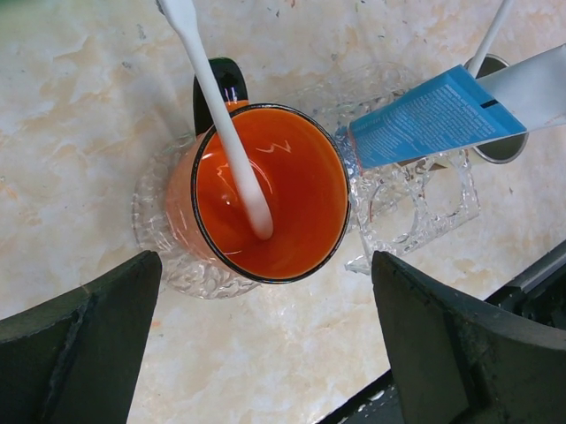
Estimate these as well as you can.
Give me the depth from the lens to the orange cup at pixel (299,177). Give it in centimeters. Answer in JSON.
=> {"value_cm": 22.9}
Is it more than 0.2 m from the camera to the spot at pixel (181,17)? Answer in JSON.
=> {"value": false}
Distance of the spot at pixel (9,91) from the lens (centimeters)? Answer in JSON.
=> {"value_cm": 21.2}
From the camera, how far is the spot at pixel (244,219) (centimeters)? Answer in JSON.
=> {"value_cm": 24.3}
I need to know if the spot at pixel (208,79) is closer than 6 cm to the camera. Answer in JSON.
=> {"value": false}
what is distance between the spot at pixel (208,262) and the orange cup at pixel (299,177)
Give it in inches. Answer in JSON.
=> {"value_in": 3.4}
